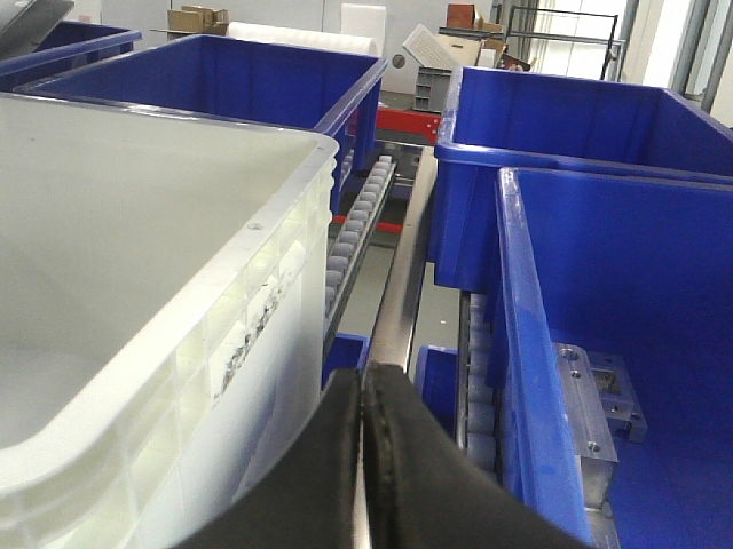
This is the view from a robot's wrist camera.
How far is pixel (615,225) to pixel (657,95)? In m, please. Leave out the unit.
0.506

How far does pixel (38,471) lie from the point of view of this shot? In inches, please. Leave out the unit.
5.0

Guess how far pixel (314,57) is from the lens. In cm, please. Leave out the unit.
99.1

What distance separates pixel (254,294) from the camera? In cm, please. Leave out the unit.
24.9

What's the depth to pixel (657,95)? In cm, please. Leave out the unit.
93.1

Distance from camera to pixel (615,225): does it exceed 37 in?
Nope.

